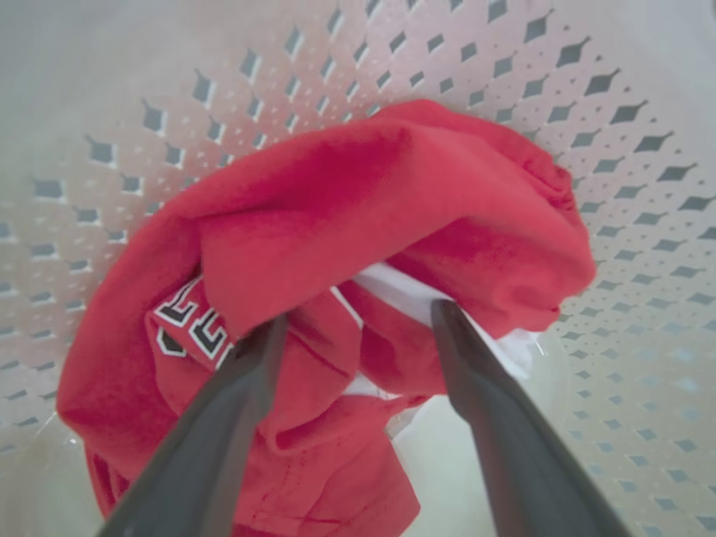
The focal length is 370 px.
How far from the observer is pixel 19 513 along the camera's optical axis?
0.427 ft

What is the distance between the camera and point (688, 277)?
10.4 centimetres

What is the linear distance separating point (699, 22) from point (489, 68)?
1.84 inches

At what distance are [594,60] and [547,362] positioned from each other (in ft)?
0.416

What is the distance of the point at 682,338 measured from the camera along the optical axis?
11.4 cm

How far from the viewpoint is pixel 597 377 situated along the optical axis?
0.147 m

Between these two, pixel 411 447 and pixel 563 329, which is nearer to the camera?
pixel 563 329

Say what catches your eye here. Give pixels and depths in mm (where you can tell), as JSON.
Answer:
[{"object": "red garment", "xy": [376, 194]}, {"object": "basket", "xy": [673, 224], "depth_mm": 99}]

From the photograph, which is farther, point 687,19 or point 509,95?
point 509,95

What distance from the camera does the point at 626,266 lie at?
0.116 m

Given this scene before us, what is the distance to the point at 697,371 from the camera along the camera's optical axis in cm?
11.4

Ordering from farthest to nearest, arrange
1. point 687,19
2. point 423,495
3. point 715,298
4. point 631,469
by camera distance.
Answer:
point 423,495 > point 631,469 > point 715,298 > point 687,19

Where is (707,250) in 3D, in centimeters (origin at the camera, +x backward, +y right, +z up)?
(-9.6, 9.8, 0.5)

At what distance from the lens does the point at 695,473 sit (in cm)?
11.3

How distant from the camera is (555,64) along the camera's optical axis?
0.297ft

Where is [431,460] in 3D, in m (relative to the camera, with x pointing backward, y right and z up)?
(-0.175, 0.035, -0.092)

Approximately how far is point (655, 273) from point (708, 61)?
2.45 inches

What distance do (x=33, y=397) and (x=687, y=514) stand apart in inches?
9.12
